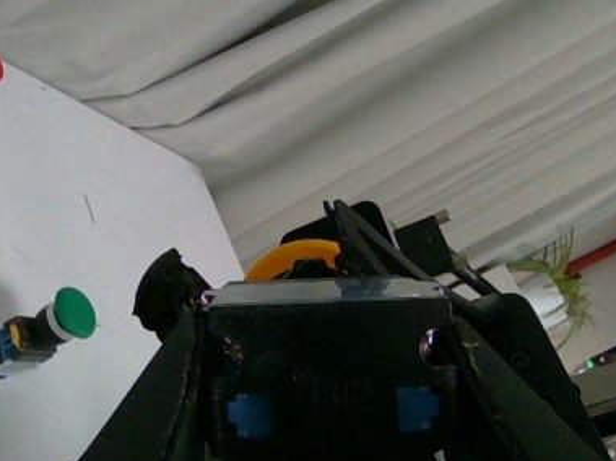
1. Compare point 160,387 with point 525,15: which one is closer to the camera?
Point 160,387.
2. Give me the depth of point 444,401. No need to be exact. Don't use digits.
Three inches.
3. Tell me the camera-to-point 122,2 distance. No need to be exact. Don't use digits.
Twenty-four inches.
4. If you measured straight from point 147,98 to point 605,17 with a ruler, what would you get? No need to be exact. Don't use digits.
Twenty-seven inches.
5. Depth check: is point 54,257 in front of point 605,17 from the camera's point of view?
Yes.
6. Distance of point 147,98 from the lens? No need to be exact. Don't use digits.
Thirty-one inches.
